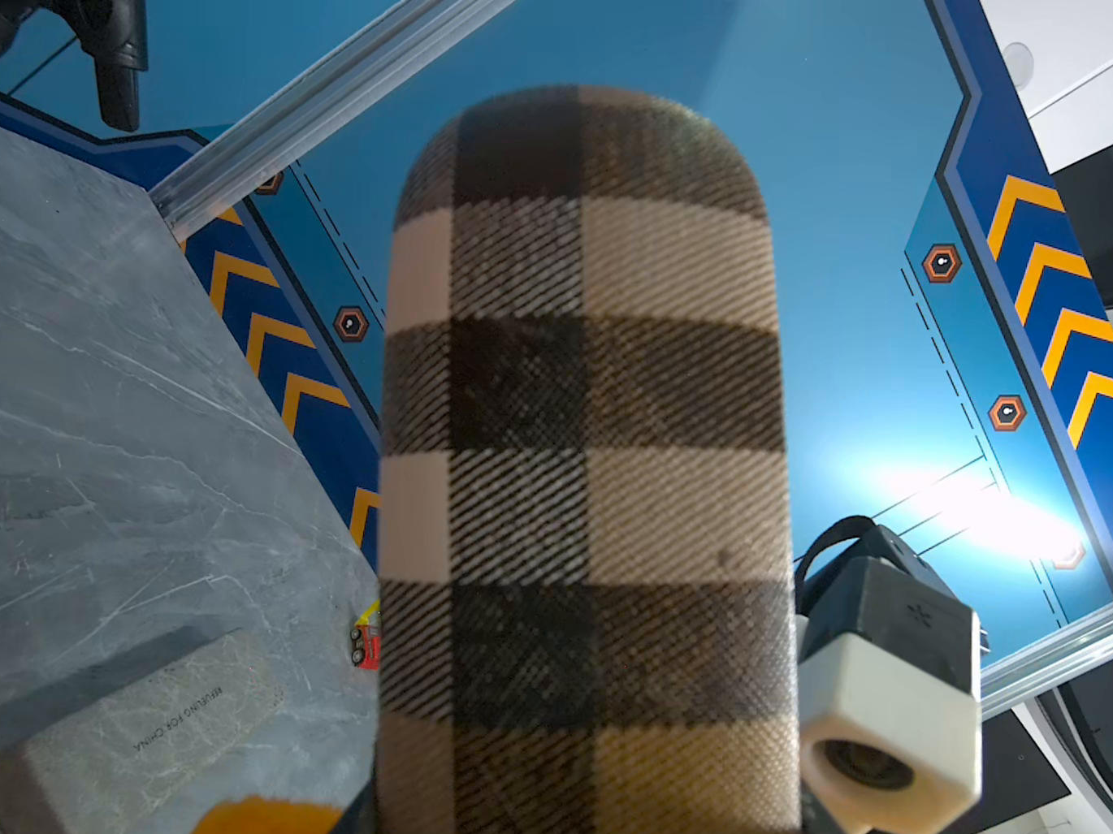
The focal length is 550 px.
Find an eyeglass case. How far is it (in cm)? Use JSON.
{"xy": [586, 507], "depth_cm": 6.8}
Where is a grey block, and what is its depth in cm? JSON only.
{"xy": [131, 742], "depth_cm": 30.7}
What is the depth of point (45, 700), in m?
0.310
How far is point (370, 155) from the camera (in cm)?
68.3
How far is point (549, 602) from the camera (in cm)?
6.7
